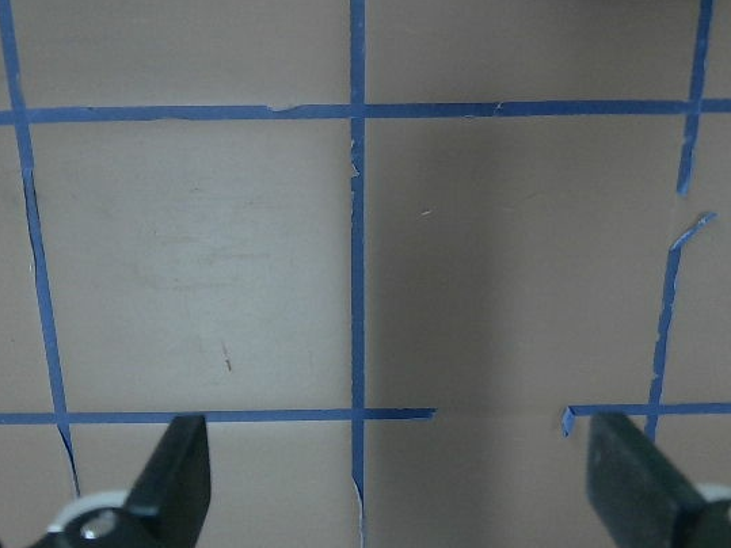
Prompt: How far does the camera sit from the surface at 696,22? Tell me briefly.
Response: The distance from the camera to the surface at 696,22 is 43.8cm.

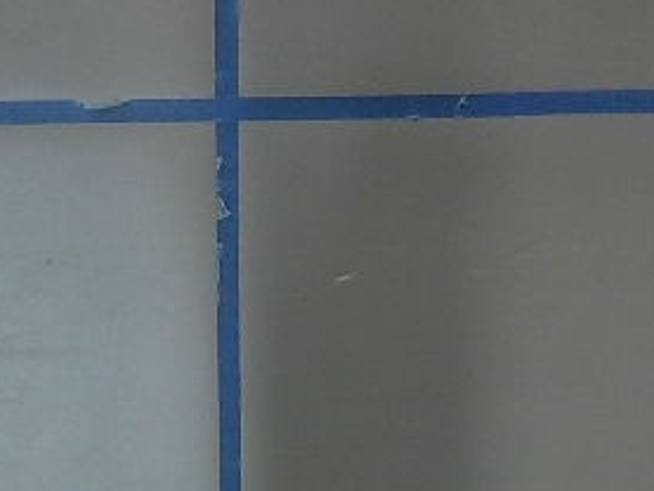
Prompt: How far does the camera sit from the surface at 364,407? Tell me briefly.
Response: The distance from the camera to the surface at 364,407 is 49.6cm.

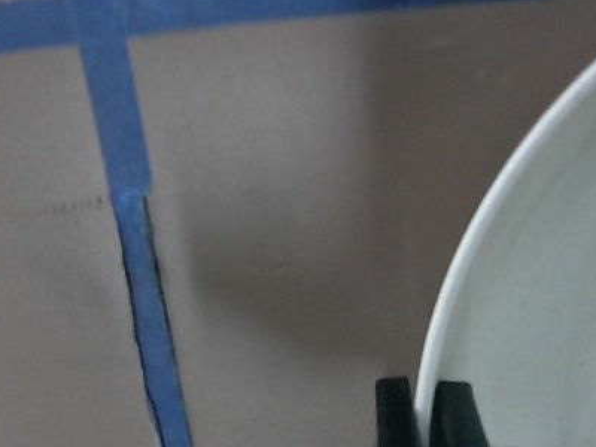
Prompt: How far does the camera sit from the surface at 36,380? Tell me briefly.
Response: The distance from the camera to the surface at 36,380 is 17.7cm.

